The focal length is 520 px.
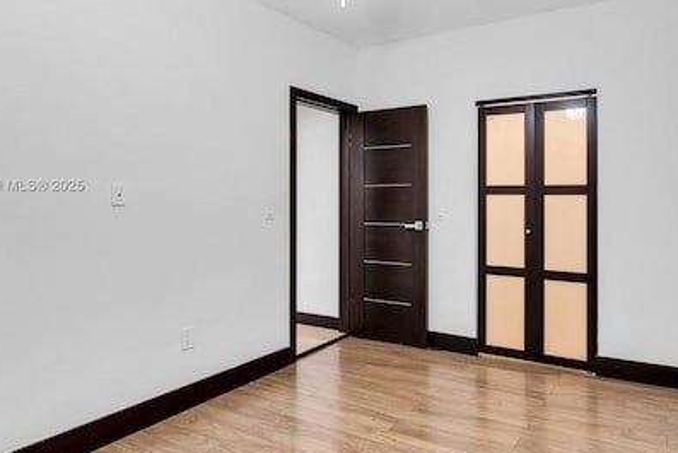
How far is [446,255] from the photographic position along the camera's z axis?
174 inches

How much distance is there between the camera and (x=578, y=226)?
3.75 m

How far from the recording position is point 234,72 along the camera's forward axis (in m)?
3.68

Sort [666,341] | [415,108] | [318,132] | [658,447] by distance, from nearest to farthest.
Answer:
[658,447] → [666,341] → [415,108] → [318,132]

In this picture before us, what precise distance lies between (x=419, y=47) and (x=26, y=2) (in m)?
2.89

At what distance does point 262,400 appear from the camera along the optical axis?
3.53 m

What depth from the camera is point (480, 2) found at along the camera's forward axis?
3616mm

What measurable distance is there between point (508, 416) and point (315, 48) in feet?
10.3

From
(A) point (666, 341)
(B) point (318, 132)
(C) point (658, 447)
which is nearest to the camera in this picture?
(C) point (658, 447)

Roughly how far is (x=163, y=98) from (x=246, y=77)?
71 cm

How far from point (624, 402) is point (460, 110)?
8.14ft

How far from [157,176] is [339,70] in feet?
6.76

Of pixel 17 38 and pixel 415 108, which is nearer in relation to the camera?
pixel 17 38

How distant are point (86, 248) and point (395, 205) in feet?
8.21

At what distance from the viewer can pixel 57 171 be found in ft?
9.19

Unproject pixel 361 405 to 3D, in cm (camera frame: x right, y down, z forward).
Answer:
(16, 110, 335)

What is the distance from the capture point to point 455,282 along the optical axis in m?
4.39

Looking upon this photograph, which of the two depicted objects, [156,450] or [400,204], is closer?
[156,450]

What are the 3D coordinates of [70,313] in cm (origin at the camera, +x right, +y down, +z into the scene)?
(-131, 42, 288)

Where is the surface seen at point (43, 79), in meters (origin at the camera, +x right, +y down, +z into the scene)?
(-1.41, -0.72, 2.72)

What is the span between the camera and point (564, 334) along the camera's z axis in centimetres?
387

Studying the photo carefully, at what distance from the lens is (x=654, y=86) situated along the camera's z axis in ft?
10.8

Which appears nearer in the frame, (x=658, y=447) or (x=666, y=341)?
(x=658, y=447)
